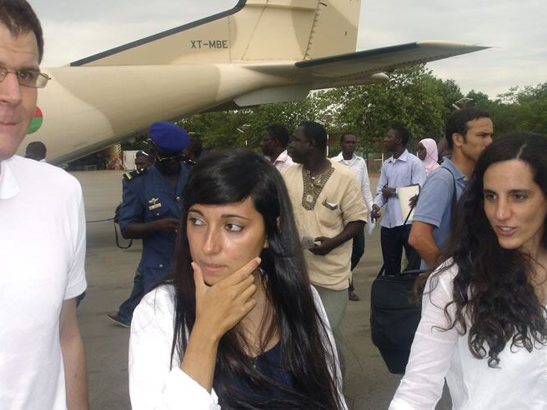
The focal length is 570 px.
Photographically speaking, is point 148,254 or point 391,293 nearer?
point 391,293

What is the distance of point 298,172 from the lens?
413cm

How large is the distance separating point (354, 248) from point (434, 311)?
4.29 metres

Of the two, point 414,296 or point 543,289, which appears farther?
point 414,296

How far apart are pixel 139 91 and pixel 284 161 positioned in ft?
13.0

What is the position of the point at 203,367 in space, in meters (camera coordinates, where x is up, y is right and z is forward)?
(-0.37, -0.16, 1.31)

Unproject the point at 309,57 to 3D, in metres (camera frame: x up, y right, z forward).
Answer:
(3.23, 0.80, 12.60)

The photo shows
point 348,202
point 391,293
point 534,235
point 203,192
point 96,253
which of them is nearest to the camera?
point 203,192

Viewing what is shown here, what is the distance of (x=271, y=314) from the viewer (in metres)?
1.72

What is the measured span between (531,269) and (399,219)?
4.04m

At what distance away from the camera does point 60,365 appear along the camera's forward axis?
5.25 ft

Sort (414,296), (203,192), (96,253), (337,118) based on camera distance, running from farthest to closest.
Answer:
(337,118) > (96,253) > (414,296) > (203,192)

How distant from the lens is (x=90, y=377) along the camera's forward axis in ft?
14.3

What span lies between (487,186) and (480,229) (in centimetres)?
16

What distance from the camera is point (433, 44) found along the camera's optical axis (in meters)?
9.32

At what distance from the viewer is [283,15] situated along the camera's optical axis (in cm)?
1205

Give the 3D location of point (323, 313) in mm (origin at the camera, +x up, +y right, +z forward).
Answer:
(-341, 158, 1798)

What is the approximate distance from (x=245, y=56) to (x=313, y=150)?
7754mm

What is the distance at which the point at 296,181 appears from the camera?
405cm

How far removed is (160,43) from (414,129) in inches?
1169

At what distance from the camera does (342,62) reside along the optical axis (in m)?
10.5

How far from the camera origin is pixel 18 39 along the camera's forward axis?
4.68 feet
